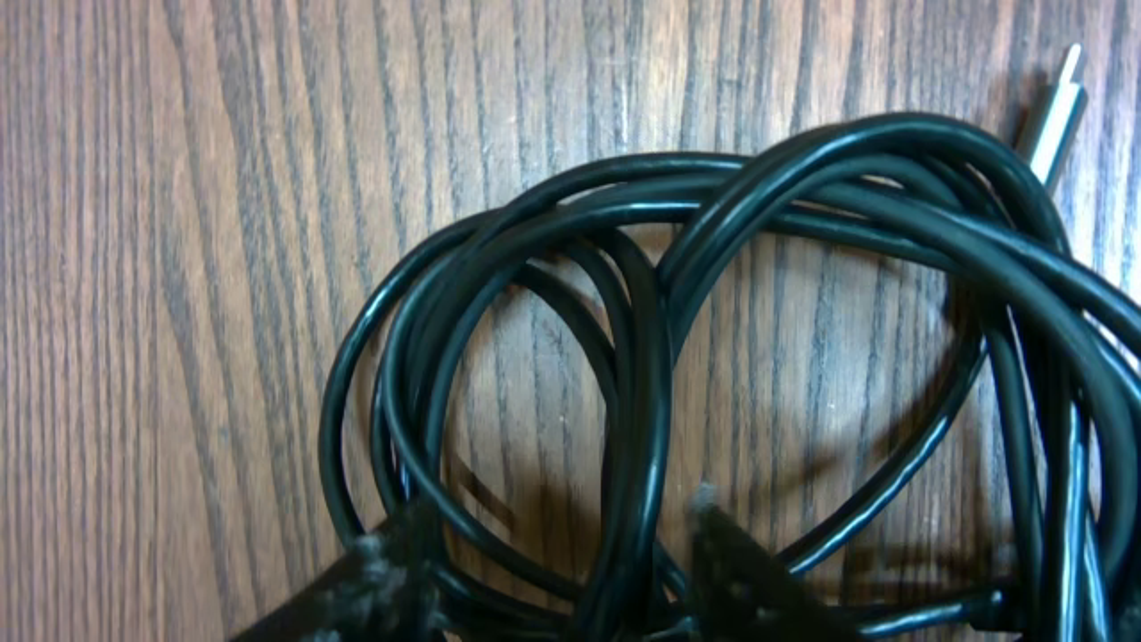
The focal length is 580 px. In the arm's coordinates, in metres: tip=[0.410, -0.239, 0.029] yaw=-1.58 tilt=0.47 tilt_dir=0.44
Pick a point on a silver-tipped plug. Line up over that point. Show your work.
Silver-tipped plug: at (1059, 106)
Spot straight below the gripper: (602, 469)
Error right in the picture ≈ 0.082 m
Error up in the picture ≈ 0.072 m
Picture right, in the arm's axes = (cos(yaw), sin(yaw)) = (cos(-1.58), sin(-1.58)) = (-0.009, -1.000)
Picture up, in the arm's axes = (-sin(yaw), cos(yaw)) = (1.000, -0.009)
Move = error right × picture right + error up × picture up = 0.082 × (-0.009, -1.000) + 0.072 × (1.000, -0.009) = (0.071, -0.083) m
New position = tip + move = (0.410, -0.239) + (0.071, -0.083) = (0.481, -0.322) m
Distance to move = √(0.071² + (-0.083)²) = 0.109 m
Lined up already (within 0.02 m)? 0.109 ≥ 0.02, so no
